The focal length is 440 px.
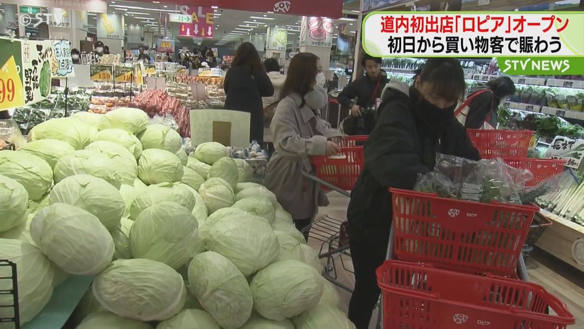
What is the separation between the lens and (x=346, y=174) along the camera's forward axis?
260 cm

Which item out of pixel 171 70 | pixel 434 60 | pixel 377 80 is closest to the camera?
pixel 434 60

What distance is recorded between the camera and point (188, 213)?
1387 millimetres

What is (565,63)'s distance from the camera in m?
4.07

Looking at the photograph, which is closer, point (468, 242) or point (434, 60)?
point (468, 242)

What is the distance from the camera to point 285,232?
6.01ft

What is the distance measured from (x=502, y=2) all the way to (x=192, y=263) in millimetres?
4317

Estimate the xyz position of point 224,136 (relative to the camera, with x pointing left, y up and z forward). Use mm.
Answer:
(501, 208, 3230)

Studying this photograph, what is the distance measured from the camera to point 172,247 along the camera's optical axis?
1300mm

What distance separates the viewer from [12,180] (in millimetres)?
1266

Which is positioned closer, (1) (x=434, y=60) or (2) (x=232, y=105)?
(1) (x=434, y=60)

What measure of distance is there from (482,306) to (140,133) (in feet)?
6.21

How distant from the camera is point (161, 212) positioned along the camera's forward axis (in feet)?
4.37

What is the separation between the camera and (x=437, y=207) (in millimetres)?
1501

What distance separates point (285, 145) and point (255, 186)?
475mm

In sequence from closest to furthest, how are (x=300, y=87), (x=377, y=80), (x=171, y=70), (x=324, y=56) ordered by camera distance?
1. (x=300, y=87)
2. (x=377, y=80)
3. (x=171, y=70)
4. (x=324, y=56)

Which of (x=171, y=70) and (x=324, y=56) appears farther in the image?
(x=324, y=56)

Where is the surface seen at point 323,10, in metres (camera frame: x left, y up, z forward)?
(-0.40, 1.95, 5.54)

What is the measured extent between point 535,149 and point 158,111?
4.03 m

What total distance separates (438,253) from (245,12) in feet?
59.7

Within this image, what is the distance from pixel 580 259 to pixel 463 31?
7.34 ft

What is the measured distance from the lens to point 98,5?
640cm

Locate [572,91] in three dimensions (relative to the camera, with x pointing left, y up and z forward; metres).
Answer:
(-3.01, 0.78, 4.70)
